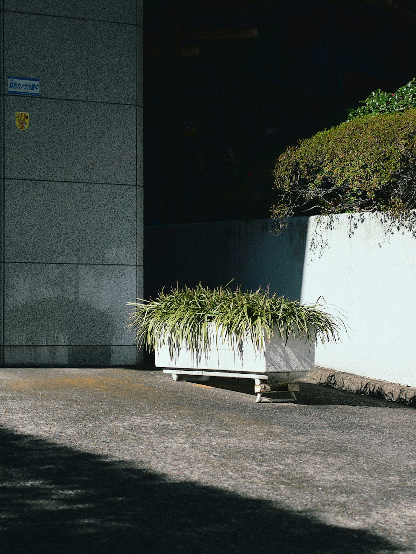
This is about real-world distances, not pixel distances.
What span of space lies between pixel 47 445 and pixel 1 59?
6.05 m

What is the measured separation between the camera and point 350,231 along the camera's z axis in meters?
10.8

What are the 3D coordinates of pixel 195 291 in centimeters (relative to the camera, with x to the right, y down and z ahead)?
(-15, 17, 1012)

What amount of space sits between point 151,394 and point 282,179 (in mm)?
4191

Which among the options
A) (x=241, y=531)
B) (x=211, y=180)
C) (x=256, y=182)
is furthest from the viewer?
(x=211, y=180)

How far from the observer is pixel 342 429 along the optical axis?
7.68 metres

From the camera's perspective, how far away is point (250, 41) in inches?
870

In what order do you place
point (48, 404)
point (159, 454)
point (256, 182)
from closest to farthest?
1. point (159, 454)
2. point (48, 404)
3. point (256, 182)

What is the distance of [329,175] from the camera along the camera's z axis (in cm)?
1102

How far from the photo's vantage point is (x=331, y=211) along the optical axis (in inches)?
441

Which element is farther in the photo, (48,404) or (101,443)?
(48,404)

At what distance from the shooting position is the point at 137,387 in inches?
364

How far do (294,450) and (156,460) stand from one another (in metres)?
1.16

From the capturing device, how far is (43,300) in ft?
35.9

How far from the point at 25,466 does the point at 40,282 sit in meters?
5.44

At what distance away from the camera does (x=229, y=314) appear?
29.0 ft

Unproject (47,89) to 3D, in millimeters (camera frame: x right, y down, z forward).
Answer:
(-1973, -2305, 11033)

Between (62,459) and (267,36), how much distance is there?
66.4 feet

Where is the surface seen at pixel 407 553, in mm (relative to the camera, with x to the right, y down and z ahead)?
(1021, 1413, 4449)

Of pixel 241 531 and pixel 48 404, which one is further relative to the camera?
pixel 48 404

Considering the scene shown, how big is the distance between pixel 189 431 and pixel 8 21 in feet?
20.1

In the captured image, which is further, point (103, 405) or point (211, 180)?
point (211, 180)

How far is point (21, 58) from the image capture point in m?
10.9
